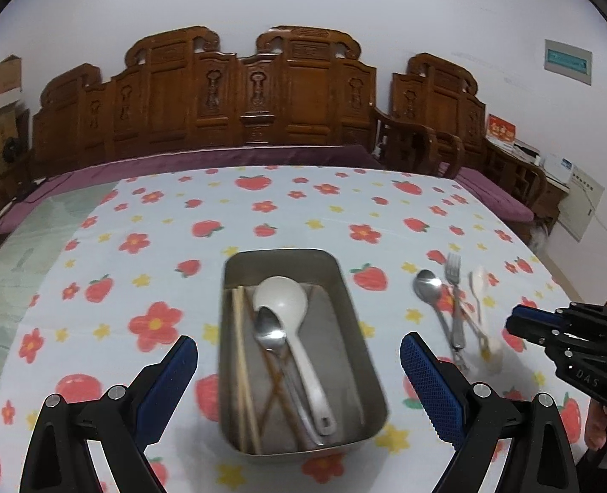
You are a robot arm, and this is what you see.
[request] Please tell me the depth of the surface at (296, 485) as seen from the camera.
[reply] 14.3cm
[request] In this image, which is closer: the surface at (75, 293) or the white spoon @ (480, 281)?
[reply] The surface at (75, 293)
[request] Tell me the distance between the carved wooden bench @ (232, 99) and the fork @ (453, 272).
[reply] 120.5cm
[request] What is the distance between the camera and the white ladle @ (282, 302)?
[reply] 27.4cm
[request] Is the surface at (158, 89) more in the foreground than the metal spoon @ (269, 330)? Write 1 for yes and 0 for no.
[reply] 0
